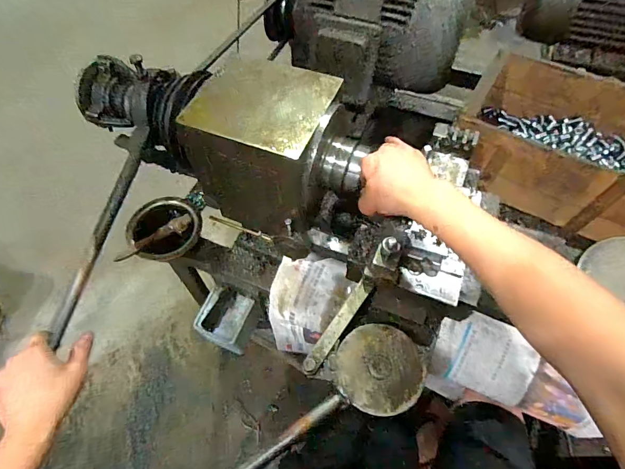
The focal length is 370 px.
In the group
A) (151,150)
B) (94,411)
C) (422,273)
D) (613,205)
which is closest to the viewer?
(422,273)

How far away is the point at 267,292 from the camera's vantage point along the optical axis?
69.0 cm

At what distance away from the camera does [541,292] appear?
0.296 m

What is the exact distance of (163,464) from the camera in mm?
1159

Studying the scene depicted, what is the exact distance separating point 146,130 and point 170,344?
98.2 centimetres

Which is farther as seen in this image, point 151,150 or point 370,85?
point 370,85

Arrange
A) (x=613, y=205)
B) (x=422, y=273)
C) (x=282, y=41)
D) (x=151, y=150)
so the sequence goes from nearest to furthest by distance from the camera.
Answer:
1. (x=422, y=273)
2. (x=151, y=150)
3. (x=613, y=205)
4. (x=282, y=41)

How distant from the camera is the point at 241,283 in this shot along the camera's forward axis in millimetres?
695

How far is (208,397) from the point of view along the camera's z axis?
4.153 ft

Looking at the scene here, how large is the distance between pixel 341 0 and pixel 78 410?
1.377 meters

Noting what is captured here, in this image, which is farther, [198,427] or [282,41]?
[198,427]

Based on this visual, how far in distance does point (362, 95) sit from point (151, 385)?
1.144 m

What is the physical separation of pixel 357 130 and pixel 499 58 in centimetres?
31.6

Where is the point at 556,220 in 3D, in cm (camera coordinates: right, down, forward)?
(44.7, -2.6, 71.2)

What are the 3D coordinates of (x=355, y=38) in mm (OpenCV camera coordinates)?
(70, -325, 623)

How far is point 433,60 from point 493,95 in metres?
0.236

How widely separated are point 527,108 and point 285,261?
23.82 inches

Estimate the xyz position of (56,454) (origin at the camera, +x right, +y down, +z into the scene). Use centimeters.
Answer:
(-79.2, 68.0, 110.6)

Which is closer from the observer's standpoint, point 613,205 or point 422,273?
point 422,273

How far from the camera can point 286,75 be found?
51.2 cm

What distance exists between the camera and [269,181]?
52.5cm

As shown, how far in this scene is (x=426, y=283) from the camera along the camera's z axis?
1.496 feet

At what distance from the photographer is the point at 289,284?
658mm
